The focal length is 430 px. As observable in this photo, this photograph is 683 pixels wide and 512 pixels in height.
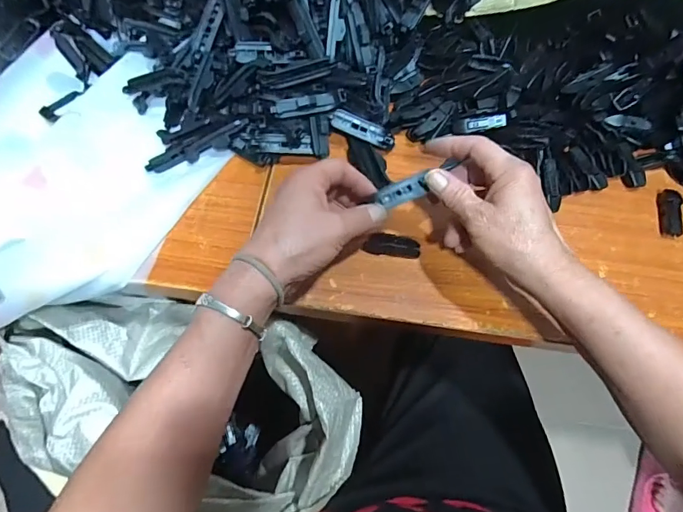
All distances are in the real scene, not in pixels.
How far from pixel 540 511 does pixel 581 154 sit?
1.181 ft

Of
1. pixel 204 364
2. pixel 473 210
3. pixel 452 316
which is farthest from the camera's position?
pixel 452 316

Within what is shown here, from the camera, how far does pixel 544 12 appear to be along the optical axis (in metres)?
0.45

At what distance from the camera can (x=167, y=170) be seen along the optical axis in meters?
0.45

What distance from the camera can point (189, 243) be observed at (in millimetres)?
416

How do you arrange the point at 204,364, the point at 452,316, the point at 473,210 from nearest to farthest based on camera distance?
1. the point at 204,364
2. the point at 473,210
3. the point at 452,316

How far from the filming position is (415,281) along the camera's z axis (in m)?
0.41

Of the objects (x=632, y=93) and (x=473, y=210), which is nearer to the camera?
(x=473, y=210)

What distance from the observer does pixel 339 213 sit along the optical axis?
0.32m

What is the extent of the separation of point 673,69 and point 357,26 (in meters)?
0.32

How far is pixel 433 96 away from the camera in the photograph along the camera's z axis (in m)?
0.46

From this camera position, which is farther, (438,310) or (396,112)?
(396,112)

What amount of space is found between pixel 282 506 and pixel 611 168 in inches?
18.89

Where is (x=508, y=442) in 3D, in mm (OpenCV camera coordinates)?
(174, 194, 446)

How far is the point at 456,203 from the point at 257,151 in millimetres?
208

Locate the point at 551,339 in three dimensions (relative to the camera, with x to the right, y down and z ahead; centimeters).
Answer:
(18.8, 7.5, 38.4)

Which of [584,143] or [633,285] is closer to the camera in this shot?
[633,285]

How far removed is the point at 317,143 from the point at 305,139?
0.01 m

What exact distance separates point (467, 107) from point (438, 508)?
0.40m

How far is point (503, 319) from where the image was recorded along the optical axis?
0.39m

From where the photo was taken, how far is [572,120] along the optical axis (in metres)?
0.45

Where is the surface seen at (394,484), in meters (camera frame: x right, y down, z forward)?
(0.057, 0.243, 0.457)

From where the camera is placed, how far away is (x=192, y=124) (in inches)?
17.07
